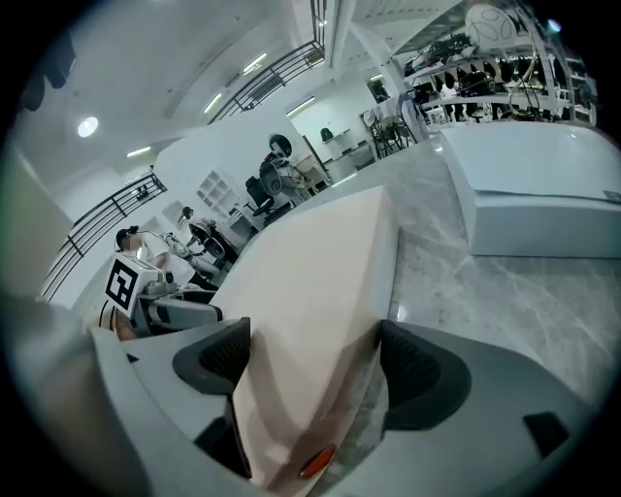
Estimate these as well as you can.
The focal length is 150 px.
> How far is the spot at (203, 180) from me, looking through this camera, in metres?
3.01m
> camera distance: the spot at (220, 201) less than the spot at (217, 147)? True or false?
false
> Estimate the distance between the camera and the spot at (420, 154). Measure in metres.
0.28m
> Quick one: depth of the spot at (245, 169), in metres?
2.98m
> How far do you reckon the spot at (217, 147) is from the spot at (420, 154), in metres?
4.00m
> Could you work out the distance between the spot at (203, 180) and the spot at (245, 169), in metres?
1.25m
